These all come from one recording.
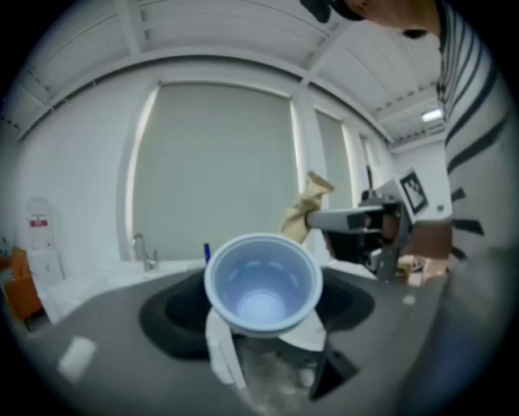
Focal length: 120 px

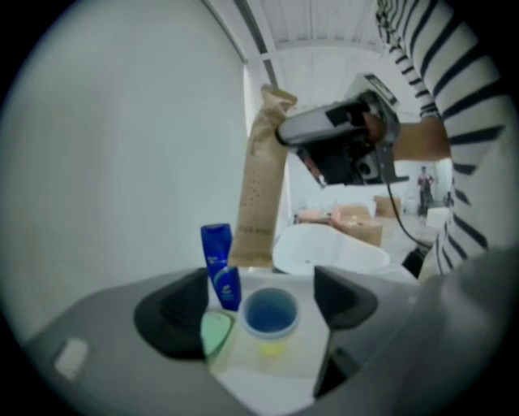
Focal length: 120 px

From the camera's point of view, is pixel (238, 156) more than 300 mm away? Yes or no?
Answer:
yes
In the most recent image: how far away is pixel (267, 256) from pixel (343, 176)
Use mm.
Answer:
146 mm
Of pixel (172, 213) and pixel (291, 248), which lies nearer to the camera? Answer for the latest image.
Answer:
pixel (172, 213)
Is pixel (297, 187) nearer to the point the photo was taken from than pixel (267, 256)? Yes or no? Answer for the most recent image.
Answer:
no
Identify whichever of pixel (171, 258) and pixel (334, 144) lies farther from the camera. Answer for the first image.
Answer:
pixel (334, 144)
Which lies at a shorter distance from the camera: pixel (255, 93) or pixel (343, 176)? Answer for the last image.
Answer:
pixel (343, 176)
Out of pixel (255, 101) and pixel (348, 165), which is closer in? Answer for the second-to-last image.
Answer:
pixel (255, 101)
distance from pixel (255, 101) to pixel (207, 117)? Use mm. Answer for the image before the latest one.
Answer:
545 mm
